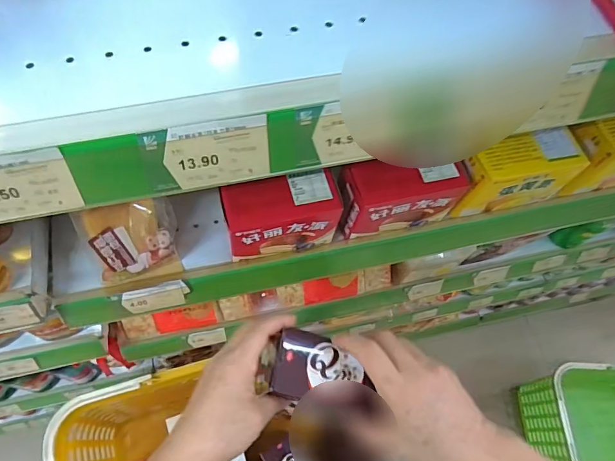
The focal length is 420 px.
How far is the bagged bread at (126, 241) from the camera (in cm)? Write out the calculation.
Endpoints: (78, 235), (175, 216)
Physical size ≈ 9.7 cm
Apparent size = √((175 - 78)² + (235 - 216)²) = 99 px
Distance = focal length × physical size / apparent size = 420 × 9.7 / 99 = 41.2 cm
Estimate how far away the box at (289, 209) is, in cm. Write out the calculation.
Endpoints: (226, 224), (343, 203)
Physical size ≈ 11.7 cm
Apparent size = √((343 - 226)² + (224 - 203)²) = 119 px
Distance = focal length × physical size / apparent size = 420 × 11.7 / 119 = 41.3 cm
